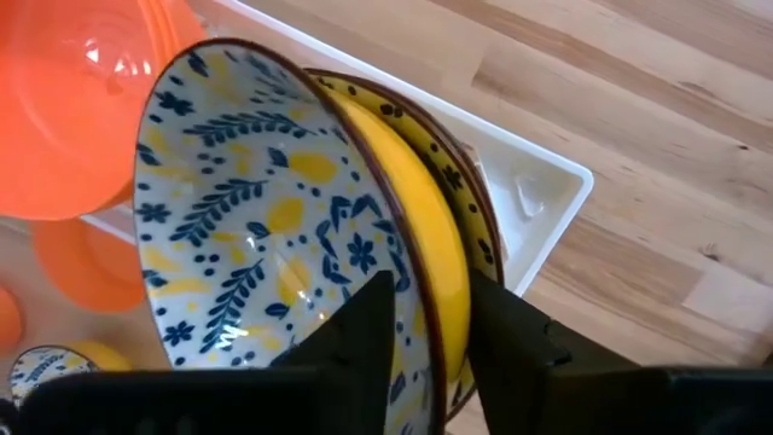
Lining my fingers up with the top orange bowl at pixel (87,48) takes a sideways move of 15 cm to the left.
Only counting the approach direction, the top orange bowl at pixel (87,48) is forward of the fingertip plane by 9 cm.
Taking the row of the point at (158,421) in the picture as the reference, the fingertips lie above it.
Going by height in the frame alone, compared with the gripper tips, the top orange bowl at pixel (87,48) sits higher.
